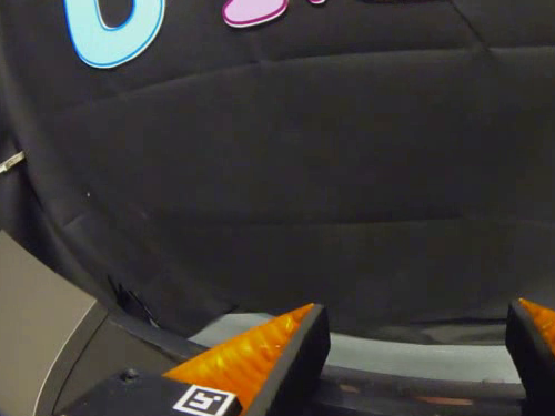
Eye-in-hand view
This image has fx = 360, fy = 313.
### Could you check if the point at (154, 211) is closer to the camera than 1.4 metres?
Yes

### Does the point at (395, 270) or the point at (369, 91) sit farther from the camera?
The point at (395, 270)

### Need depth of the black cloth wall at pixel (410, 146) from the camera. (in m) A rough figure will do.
0.52 metres

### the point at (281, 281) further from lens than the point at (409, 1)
Yes

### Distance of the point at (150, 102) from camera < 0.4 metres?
No

